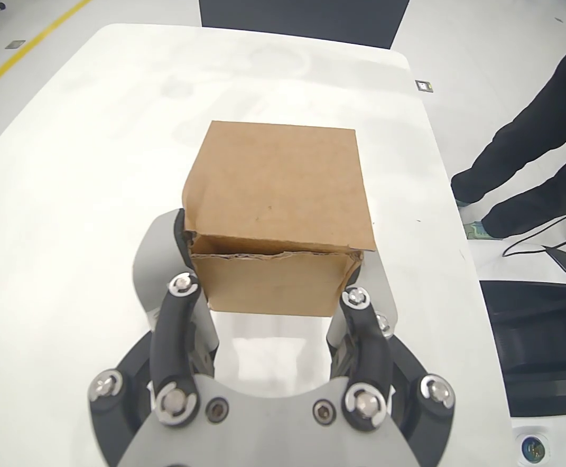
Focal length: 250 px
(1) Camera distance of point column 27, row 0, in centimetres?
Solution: about 196 centimetres
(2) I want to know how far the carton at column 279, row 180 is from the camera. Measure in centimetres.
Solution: about 12 centimetres
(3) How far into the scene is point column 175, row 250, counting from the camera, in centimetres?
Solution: about 10 centimetres
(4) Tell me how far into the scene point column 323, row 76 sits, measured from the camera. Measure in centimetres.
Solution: about 42 centimetres
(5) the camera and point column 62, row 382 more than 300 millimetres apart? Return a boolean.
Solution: false
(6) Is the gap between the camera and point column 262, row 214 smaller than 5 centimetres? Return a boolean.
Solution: false
